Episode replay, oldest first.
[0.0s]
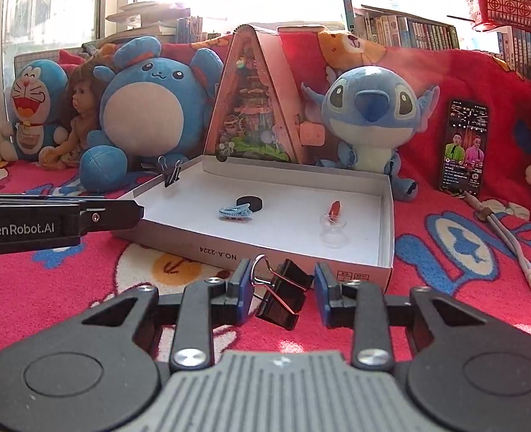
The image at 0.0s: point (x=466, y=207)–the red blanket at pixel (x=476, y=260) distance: 0.146 m
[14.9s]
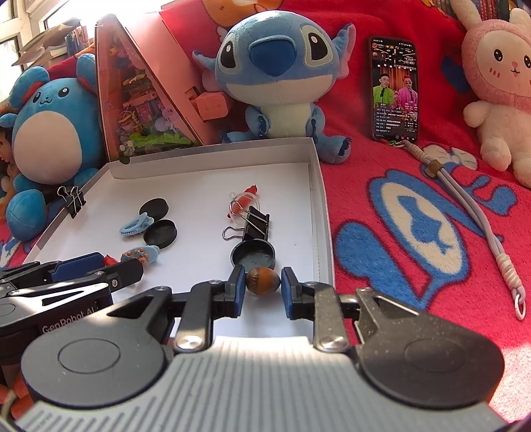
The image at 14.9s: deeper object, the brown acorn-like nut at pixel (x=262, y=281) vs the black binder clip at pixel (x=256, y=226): the black binder clip
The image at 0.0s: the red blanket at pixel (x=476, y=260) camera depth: 0.279 m
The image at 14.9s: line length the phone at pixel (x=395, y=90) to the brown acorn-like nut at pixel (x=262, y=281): 0.318 m
